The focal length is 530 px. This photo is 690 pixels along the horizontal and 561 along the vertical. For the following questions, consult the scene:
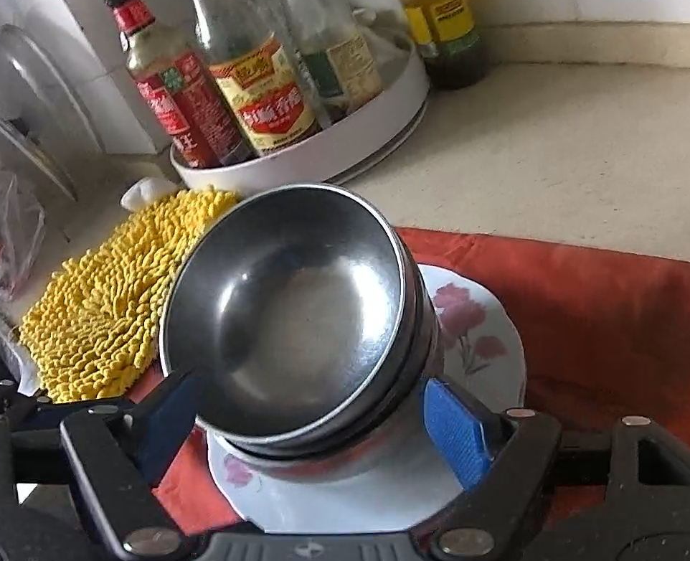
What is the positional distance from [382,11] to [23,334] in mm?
577

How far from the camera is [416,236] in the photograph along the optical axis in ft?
1.306

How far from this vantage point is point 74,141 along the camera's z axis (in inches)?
24.71

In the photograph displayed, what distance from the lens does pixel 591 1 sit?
454 mm

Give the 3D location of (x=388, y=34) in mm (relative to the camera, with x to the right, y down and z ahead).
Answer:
(54, -288, 581)

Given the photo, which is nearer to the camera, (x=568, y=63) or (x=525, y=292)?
(x=525, y=292)

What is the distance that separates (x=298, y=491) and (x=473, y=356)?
0.110 m

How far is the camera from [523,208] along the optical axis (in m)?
0.378

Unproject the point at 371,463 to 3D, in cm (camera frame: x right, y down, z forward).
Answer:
(1.2, 7.7, 21.6)

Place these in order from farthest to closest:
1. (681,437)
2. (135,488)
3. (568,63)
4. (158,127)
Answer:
1. (158,127)
2. (568,63)
3. (681,437)
4. (135,488)

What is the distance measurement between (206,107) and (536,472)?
0.470 m

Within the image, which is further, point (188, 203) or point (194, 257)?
point (188, 203)

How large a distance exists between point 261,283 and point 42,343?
34.4cm

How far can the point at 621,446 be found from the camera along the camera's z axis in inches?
3.13

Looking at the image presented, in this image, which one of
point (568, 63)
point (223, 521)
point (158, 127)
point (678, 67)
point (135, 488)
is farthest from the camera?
point (158, 127)

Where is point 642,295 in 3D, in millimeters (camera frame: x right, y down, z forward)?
(172, 10, 276)

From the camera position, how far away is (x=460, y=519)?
0.063 meters

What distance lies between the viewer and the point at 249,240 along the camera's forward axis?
0.247m

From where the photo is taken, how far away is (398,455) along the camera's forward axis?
224 millimetres

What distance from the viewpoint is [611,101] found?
1.418 ft

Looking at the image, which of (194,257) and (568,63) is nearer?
(194,257)

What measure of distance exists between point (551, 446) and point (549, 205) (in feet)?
1.045

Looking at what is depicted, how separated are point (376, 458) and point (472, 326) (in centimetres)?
9.9
